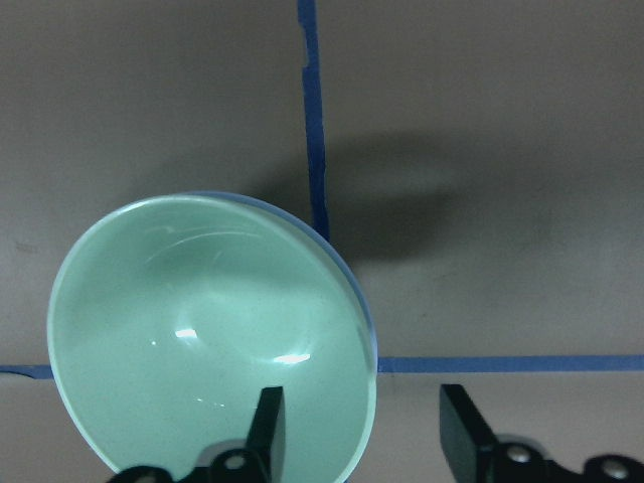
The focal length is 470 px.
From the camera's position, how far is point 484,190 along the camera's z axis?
263 millimetres

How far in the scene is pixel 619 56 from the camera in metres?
0.246

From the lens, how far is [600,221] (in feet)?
0.860

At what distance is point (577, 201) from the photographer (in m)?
0.261

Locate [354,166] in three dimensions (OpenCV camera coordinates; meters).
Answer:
(0.017, -0.044, 0.266)

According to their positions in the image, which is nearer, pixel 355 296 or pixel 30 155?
pixel 355 296

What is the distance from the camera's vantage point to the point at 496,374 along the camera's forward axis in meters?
0.282

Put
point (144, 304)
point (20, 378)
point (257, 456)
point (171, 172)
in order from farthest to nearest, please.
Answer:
1. point (20, 378)
2. point (171, 172)
3. point (144, 304)
4. point (257, 456)

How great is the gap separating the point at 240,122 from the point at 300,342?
132 mm

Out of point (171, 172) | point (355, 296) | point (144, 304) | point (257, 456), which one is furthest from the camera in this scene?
point (171, 172)

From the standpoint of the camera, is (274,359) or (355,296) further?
(274,359)

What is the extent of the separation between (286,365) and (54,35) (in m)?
0.232

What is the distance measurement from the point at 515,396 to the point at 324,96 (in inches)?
8.35

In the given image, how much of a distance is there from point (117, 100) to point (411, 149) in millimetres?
172

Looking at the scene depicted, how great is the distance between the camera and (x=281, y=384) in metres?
0.272

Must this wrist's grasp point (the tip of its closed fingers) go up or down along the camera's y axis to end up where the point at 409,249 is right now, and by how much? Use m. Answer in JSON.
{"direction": "up", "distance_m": 0.054}

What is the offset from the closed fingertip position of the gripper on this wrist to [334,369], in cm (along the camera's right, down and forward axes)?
(-0.7, 1.0, 8.8)

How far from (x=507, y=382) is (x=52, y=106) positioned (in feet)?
1.041

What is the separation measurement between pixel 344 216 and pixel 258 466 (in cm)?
17.9

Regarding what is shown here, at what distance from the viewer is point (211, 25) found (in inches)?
10.19

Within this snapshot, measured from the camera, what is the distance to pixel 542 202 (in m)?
0.262

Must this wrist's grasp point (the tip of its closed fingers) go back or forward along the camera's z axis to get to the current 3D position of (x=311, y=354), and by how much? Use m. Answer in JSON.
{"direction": "forward", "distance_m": 0.108}

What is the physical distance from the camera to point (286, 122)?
0.869 feet

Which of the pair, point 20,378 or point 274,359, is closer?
point 274,359

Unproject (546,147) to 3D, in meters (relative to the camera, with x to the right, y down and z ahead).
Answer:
(0.122, -0.053, 0.257)

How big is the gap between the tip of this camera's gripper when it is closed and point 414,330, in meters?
0.128

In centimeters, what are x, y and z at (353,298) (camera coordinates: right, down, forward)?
(1.2, 2.3, 19.8)
